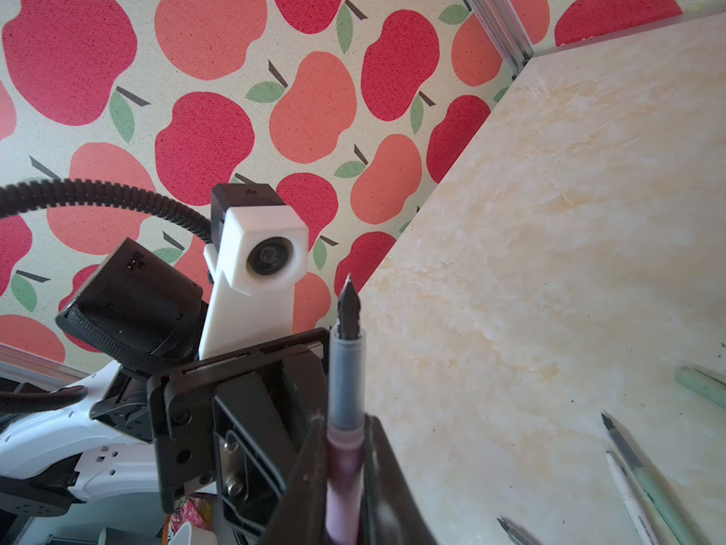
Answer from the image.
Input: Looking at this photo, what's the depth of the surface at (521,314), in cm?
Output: Roughly 38.0 centimetres.
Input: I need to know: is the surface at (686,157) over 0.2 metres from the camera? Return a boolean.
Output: True
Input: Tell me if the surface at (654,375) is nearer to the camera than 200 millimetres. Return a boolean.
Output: False
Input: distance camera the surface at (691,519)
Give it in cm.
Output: Roughly 22.9 centimetres.
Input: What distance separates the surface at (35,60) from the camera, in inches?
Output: Roughly 15.3 inches.
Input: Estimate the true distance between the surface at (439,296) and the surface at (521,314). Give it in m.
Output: Roughly 0.129 metres.
